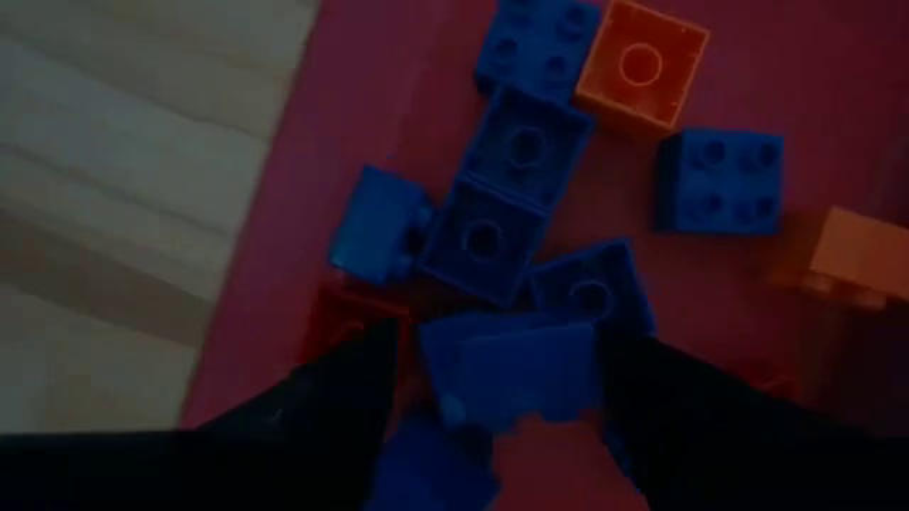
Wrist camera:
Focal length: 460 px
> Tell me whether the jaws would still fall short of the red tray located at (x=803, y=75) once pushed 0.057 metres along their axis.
yes
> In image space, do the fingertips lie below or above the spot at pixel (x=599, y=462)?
above
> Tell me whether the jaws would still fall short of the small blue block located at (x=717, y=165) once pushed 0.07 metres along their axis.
no
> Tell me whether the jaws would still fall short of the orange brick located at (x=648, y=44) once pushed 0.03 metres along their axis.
yes
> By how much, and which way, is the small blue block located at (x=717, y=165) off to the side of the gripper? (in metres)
right by 0.069 metres
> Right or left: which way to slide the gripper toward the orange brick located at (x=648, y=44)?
right
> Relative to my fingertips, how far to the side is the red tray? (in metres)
right by 0.109 metres
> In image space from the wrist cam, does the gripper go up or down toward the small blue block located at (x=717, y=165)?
up
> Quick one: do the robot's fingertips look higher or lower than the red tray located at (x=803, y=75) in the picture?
lower
